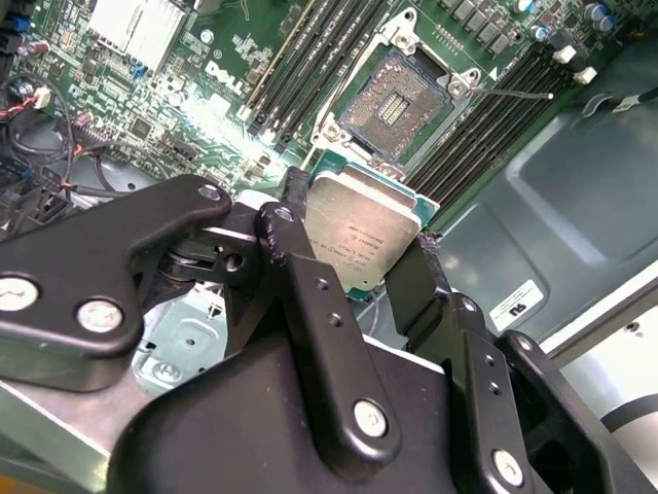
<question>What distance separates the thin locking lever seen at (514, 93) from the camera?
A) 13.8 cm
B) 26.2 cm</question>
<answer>B) 26.2 cm</answer>
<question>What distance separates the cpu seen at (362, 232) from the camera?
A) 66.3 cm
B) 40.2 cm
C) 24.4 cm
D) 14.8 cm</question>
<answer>D) 14.8 cm</answer>
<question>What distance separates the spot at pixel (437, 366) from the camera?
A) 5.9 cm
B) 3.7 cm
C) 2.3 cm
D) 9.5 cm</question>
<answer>D) 9.5 cm</answer>
